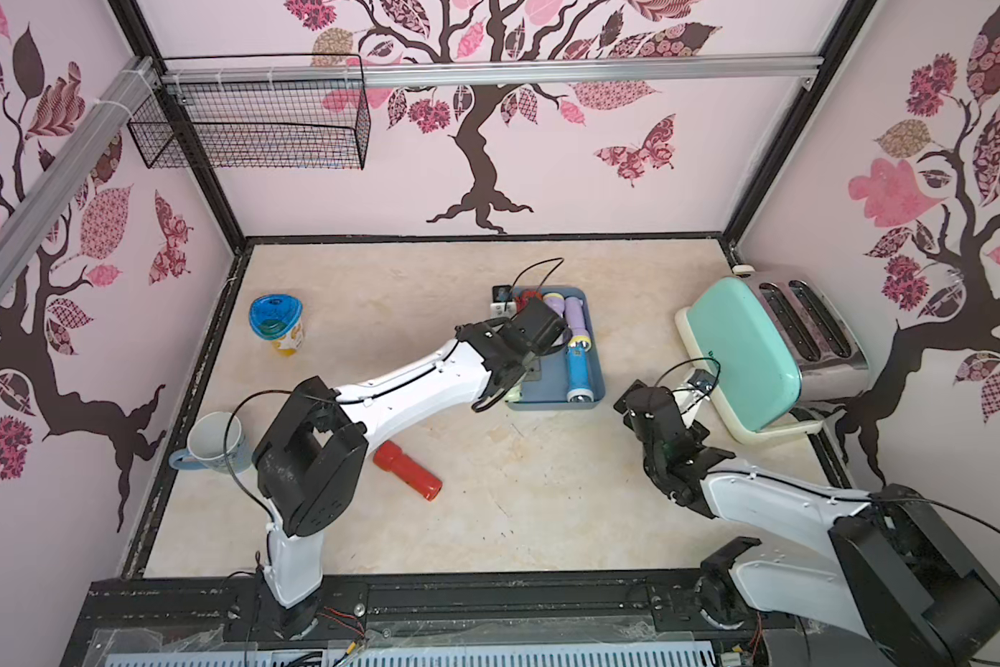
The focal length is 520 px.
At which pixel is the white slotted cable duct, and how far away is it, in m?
(685, 654), 0.720 m
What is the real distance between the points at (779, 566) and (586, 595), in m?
0.290
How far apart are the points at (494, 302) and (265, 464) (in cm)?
40.4
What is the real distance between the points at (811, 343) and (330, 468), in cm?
77.5
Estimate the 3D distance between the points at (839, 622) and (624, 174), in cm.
88.3
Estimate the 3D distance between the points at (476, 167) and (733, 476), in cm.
78.2
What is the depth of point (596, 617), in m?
0.753
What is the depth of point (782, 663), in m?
0.715
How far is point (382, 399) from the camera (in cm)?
51.3
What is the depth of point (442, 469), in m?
0.889
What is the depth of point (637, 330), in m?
1.074
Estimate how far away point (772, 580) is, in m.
0.589
